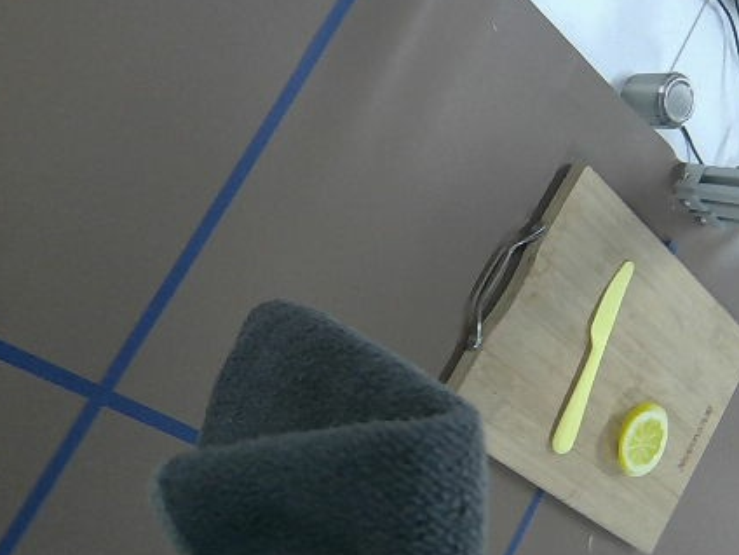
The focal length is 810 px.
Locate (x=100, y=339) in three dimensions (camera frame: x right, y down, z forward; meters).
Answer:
(-0.163, 0.037, 0.495)

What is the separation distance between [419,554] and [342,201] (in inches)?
17.83

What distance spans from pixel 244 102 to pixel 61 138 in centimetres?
11.4

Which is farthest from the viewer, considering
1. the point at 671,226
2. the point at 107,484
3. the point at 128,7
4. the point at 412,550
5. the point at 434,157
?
the point at 671,226

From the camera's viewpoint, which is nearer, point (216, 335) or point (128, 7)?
point (128, 7)

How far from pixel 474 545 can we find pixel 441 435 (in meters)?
0.02

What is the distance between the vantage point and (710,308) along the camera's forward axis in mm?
787

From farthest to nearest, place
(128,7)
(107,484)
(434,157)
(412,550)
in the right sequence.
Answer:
1. (434,157)
2. (107,484)
3. (128,7)
4. (412,550)

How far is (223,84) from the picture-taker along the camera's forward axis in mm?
502

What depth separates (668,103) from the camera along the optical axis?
2.640ft

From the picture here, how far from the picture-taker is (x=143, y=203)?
49.1cm

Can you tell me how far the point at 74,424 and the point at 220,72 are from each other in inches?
9.18

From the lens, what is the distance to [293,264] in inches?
21.80

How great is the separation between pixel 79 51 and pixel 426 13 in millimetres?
243

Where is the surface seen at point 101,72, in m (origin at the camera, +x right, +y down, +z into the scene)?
(-0.155, -0.118, 0.463)

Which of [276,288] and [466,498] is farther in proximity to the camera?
[276,288]

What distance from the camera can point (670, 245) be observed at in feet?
2.47

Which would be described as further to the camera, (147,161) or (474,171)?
(474,171)

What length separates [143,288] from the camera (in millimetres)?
502

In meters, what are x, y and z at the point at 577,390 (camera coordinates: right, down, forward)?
(0.178, 0.096, 0.700)

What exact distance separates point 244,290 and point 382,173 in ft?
0.42

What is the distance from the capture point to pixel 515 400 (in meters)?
0.67

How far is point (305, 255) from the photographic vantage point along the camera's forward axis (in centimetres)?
55.7
